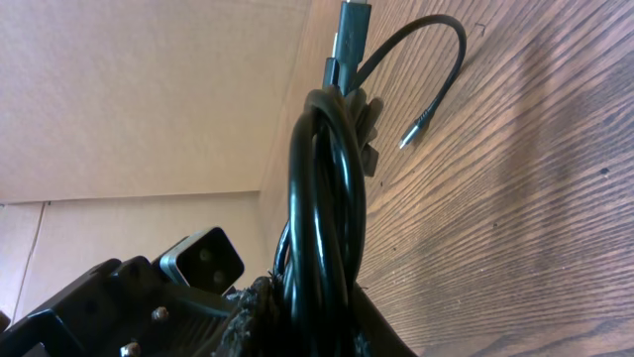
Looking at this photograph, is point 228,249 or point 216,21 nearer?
point 228,249

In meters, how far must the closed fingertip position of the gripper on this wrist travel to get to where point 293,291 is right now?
0.019

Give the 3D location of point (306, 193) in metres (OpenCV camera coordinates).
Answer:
(-0.002, 0.004, 0.080)

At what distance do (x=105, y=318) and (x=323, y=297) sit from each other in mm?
129

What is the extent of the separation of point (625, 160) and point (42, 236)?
125.9 cm

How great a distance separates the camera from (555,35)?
0.187 metres

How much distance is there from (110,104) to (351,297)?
73.6 cm

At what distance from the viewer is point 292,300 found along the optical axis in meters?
0.078

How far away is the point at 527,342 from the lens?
21.7 centimetres

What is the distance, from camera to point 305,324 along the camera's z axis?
7.6cm

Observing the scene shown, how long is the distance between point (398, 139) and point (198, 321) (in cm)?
25.8

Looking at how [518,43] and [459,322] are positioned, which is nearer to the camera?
[518,43]

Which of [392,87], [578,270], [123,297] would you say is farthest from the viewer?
[392,87]

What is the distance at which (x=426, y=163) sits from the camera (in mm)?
300

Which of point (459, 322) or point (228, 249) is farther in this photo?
point (459, 322)

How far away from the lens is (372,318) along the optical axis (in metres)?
0.068

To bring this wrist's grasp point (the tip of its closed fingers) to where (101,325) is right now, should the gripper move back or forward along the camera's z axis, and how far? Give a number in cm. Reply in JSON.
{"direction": "forward", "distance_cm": 5.2}

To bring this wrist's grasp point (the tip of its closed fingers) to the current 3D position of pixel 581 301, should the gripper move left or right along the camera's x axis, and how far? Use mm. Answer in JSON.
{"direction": "right", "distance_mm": 155}

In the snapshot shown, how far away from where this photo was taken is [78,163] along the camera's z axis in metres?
0.790

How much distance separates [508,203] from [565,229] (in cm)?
3.8

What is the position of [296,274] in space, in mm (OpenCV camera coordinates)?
(-4, 23, 77)

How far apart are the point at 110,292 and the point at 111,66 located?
56.2 centimetres

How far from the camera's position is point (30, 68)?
0.548 m

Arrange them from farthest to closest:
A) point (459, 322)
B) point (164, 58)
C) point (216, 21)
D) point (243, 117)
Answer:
point (243, 117), point (164, 58), point (216, 21), point (459, 322)

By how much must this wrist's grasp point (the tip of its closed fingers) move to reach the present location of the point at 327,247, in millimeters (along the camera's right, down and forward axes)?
(3, -18, -17)

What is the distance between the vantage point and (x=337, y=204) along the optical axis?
85 mm

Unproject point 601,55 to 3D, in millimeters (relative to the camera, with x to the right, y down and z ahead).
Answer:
(150, -64, 167)
